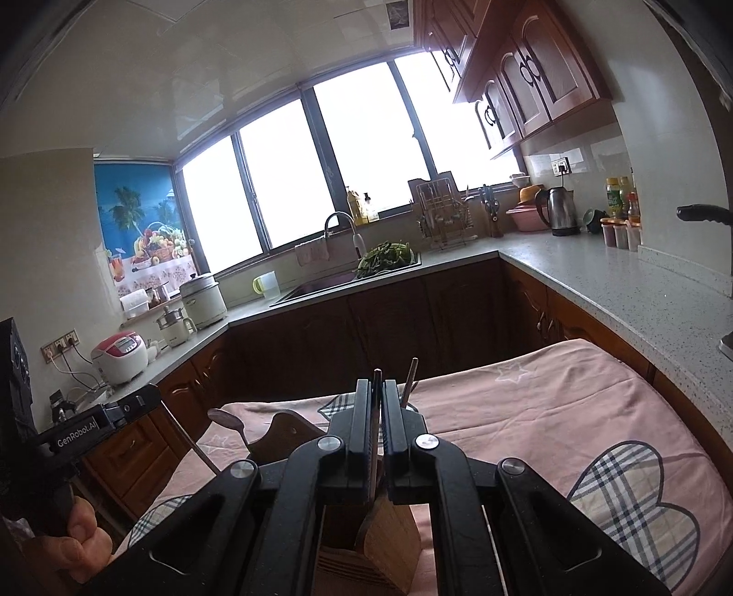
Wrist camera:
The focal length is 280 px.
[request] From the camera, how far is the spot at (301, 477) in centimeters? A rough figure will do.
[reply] 6 cm.
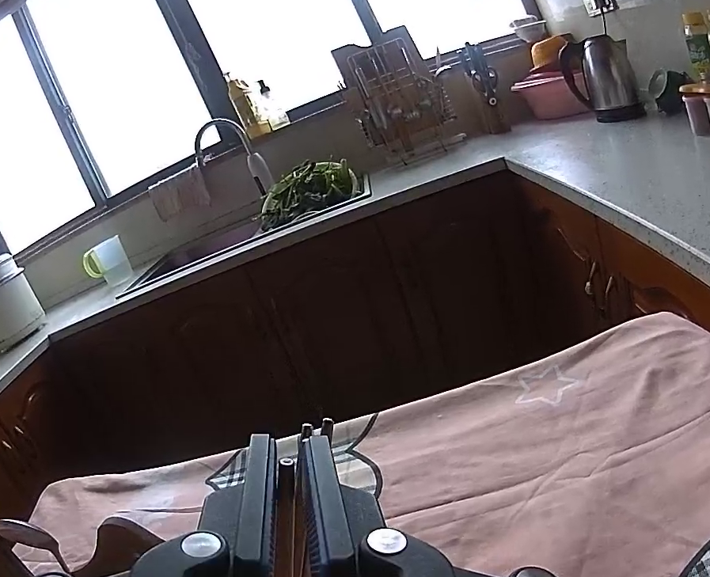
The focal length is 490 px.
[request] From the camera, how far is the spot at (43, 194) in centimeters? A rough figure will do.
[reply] 189 cm.
